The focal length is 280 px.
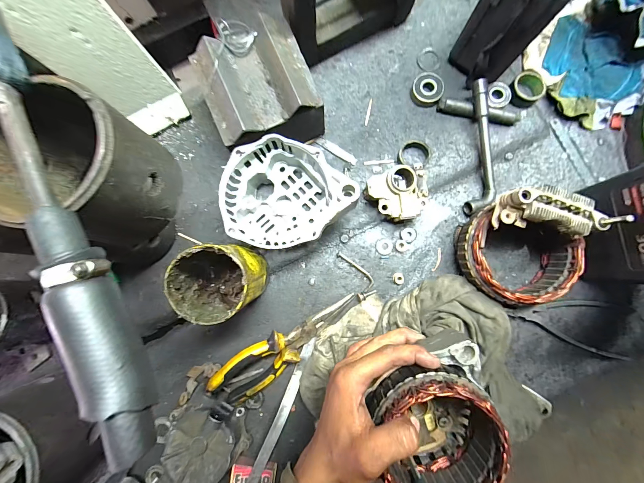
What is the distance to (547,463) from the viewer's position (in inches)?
43.32

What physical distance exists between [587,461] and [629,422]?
8.61 inches

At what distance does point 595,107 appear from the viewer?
0.37m

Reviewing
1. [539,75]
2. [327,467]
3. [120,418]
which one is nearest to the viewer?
[120,418]

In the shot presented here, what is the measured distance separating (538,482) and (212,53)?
5.472 feet

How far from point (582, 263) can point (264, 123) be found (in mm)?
370

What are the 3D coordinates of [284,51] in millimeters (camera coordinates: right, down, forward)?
(-40, -207, 309)

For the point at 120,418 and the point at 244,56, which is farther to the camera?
the point at 244,56

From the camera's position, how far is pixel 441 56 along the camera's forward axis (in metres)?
0.39

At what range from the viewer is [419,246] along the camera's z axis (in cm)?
36.9

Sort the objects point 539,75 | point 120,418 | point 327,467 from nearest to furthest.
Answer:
point 120,418, point 327,467, point 539,75

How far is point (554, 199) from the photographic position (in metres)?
0.26

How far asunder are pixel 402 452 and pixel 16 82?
334 mm

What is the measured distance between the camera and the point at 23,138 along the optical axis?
0.14 meters

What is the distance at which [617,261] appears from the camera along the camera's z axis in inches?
11.58

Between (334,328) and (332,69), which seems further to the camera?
(332,69)

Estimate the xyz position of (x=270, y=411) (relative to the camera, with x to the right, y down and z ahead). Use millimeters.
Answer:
(-67, 223, 373)

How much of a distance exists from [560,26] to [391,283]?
0.41 meters

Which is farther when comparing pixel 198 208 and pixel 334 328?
pixel 198 208

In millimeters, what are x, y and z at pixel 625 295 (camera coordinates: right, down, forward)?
(365, 64, 343)

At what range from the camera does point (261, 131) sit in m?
0.31

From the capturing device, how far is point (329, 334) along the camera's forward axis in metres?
0.35

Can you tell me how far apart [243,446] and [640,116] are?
626mm
